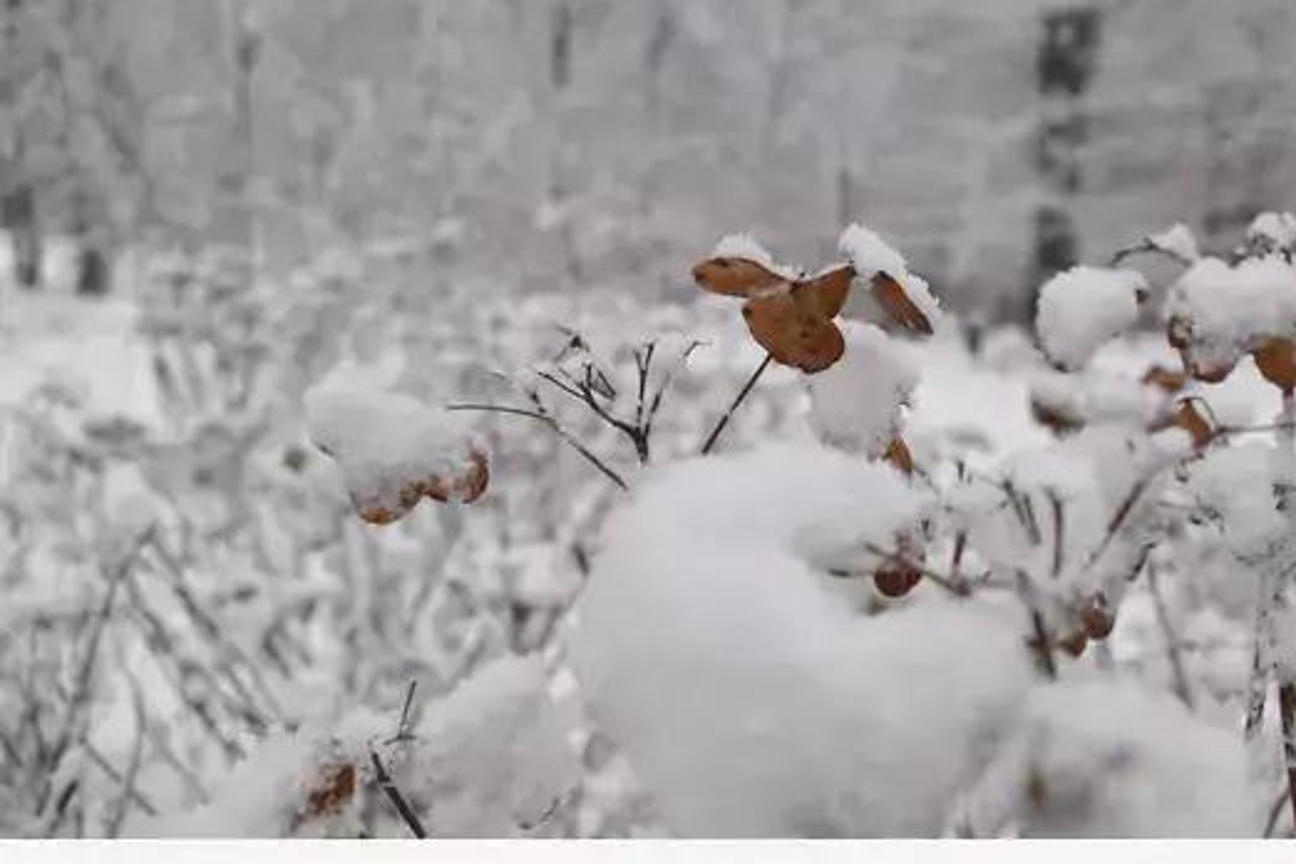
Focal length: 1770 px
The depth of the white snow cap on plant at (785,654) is 409 millimeters.
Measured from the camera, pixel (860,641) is 415 millimeters away.
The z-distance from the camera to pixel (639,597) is 417 millimeters.
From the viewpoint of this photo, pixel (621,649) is 413 millimeters away.
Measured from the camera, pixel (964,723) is 407 millimeters away.
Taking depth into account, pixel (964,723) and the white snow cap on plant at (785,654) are 44 millimeters apart.
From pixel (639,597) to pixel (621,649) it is 13 millimeters.
